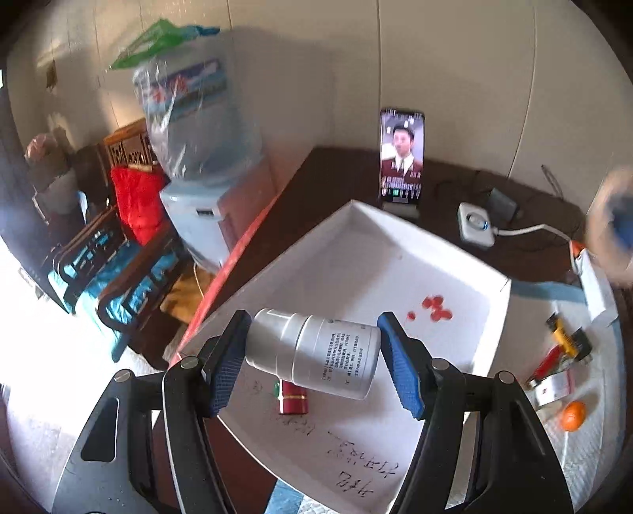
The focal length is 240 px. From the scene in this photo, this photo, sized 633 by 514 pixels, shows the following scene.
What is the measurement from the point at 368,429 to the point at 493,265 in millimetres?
288

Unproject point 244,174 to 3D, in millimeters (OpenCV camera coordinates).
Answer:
(-182, -222, 598)

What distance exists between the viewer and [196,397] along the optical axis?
0.062 m

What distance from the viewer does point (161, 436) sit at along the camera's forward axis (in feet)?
0.569

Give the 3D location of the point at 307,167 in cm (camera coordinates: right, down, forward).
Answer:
(-1.5, -20.4, 51.7)

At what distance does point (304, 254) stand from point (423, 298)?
15.9 centimetres

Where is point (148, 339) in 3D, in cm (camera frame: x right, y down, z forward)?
(-61.5, 30.1, 72.0)

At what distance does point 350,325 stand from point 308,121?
0.632 meters

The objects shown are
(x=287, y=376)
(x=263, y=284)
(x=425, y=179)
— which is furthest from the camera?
(x=425, y=179)

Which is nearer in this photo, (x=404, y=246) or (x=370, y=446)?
(x=370, y=446)

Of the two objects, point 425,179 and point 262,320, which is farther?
point 425,179

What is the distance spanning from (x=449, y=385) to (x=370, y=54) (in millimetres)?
631

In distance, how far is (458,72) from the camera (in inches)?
14.30

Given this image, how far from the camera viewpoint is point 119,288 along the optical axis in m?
0.550

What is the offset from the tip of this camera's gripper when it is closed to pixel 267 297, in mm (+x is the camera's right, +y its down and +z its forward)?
(-54, 12, 152)

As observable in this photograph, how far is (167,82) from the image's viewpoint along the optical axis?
34.3cm

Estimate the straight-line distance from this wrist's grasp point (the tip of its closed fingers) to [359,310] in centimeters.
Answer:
15.2

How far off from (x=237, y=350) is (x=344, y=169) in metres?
0.478

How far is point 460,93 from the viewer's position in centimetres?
40.1

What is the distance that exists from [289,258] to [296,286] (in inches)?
1.42

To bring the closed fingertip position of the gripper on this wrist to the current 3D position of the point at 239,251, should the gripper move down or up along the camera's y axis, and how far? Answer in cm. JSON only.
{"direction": "up", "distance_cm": 4.5}

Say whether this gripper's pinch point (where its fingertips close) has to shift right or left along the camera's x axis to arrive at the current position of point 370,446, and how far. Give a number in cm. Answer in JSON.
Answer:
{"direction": "right", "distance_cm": 5.2}

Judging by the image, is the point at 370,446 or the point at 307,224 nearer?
the point at 370,446

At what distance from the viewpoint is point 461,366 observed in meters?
0.210

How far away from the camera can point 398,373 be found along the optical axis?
0.085 metres

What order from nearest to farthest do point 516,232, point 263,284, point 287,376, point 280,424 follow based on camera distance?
point 287,376
point 280,424
point 263,284
point 516,232

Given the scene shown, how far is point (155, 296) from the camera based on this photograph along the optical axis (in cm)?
74.4
